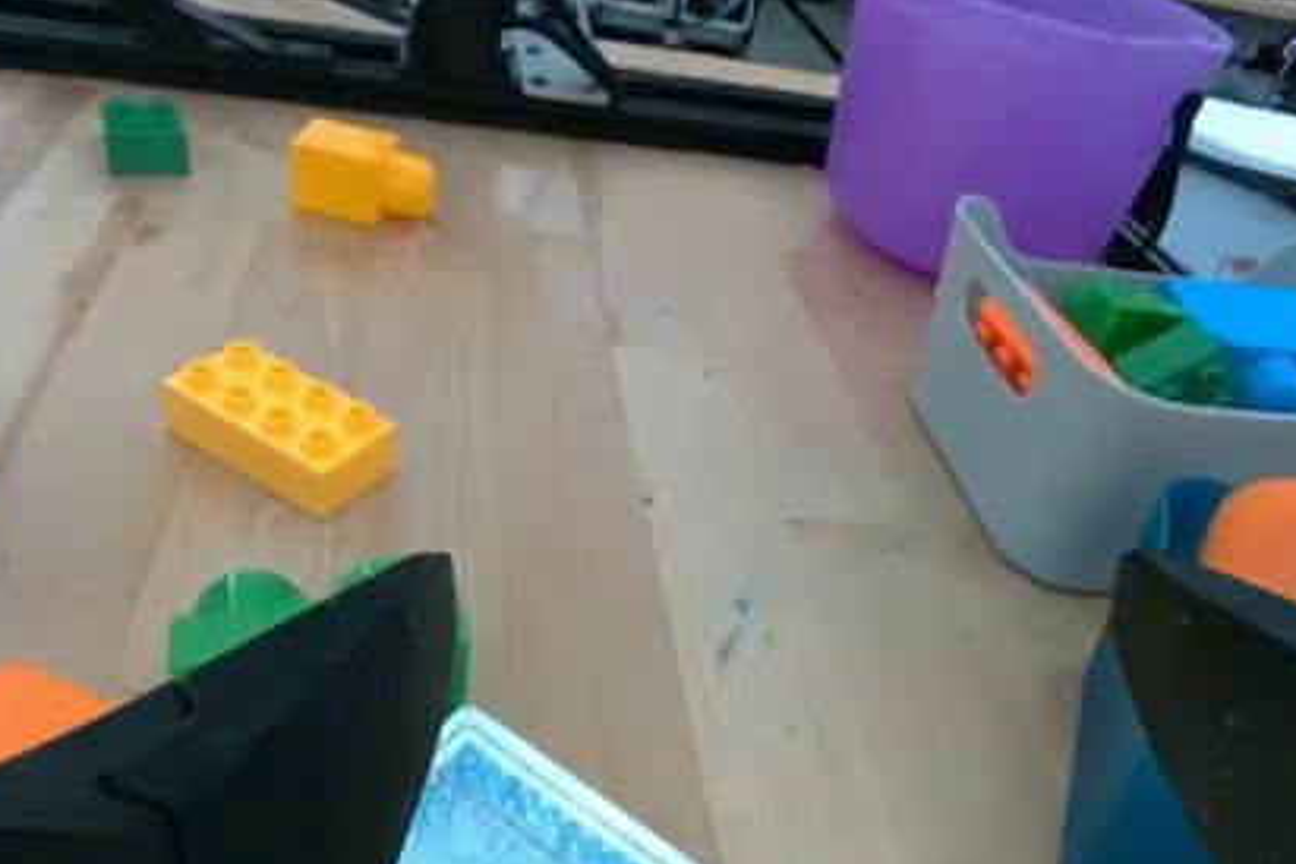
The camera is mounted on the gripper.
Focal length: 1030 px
**Question:** Grasp planning: width of the yellow brick located at column 253, row 411?
**Answer:** 35 mm.

**Question:** What's the biggest dimension of the yellow brick located at column 253, row 411?
**Answer:** 66 mm.

**Question:** What's the distance from my viewpoint to the yellow brick located at column 253, row 411?
**Answer:** 300 mm.

**Question:** I'd like the distance from the camera to the green brick located at column 143, row 121.
**Answer:** 435 mm.

**Question:** Taking depth into account, what's the distance between the green brick located at column 143, row 121 and the yellow brick located at column 253, row 411?
**Answer:** 212 mm.

